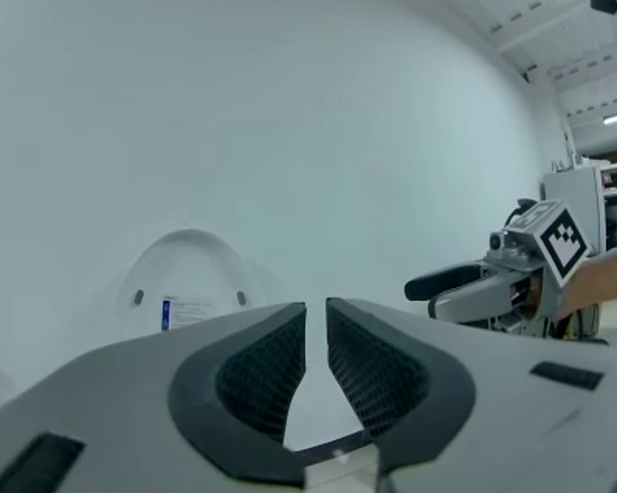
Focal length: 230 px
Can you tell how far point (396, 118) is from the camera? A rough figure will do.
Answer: about 35 inches
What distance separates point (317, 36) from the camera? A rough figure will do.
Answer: about 29 inches
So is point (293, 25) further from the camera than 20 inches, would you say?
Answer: yep
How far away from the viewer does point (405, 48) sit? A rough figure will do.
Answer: about 35 inches
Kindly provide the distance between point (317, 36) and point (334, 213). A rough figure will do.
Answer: about 30 inches
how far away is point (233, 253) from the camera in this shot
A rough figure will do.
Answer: about 25 inches
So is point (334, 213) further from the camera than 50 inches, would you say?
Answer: nope
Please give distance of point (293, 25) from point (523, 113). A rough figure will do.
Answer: about 89 inches
